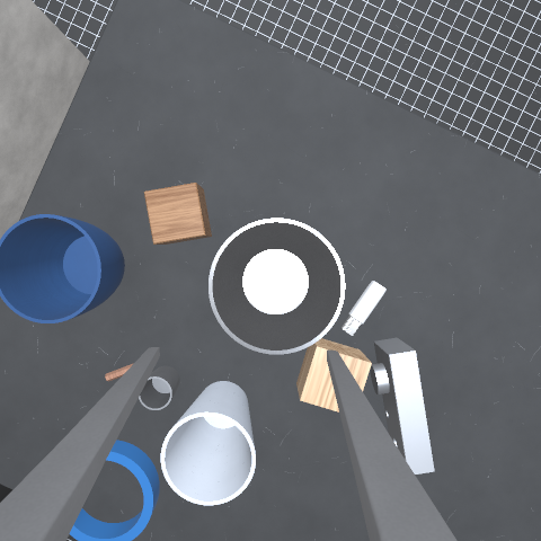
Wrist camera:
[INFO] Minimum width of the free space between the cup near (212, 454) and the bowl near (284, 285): 4 centimeters
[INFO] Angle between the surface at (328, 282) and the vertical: 22 deg
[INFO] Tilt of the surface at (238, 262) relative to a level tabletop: 64 deg
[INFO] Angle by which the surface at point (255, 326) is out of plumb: 25 deg
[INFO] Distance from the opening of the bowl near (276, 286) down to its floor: 5 centimeters
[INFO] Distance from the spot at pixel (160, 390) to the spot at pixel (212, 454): 8 centimeters
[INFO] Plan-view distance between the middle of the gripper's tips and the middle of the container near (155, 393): 13 centimeters
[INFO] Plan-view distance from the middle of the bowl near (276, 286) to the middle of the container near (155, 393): 14 centimeters
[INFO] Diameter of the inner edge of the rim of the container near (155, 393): 3 centimeters
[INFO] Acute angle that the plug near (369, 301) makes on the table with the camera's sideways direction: 56 deg
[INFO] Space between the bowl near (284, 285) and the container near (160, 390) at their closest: 7 centimeters
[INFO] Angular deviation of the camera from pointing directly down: 3 deg
